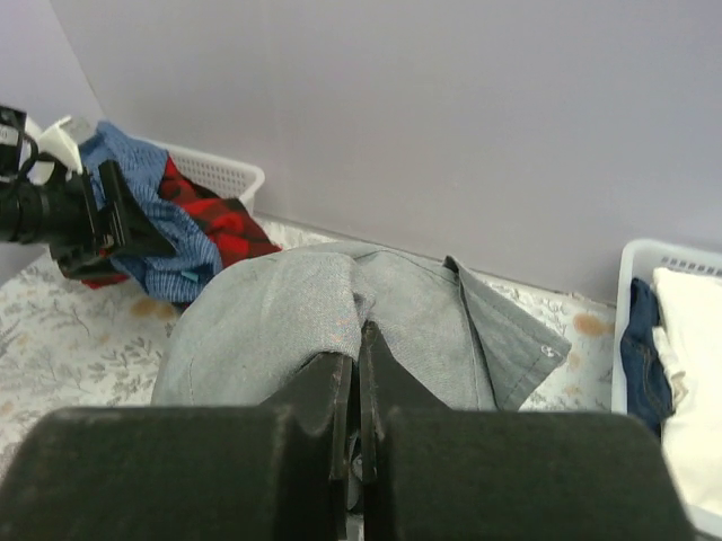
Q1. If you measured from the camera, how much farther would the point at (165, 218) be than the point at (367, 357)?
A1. 40.1 centimetres

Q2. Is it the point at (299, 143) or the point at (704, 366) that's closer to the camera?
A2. The point at (704, 366)

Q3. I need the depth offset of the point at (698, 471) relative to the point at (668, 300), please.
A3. -12.5 centimetres

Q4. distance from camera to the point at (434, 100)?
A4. 55.4 centimetres

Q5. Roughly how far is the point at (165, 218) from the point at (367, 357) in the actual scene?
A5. 47.0 centimetres

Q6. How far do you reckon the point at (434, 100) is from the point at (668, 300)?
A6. 36.5 centimetres

